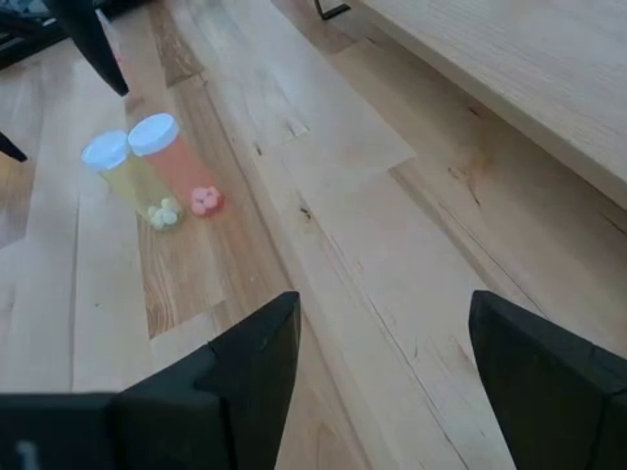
**Check whether the width of the pink bottle at (158, 144) is under 0.04m.
Options: Yes | No**
Yes

**How far from the camera would you say the pink bottle at (158, 144) is?
Options: 0.220m | 0.349m | 0.553m | 0.879m**
0.220m

**How big is the pink bottle at (158, 144) along its longest side?
Options: 0.065m | 0.150m | 0.042m | 0.098m**
0.065m

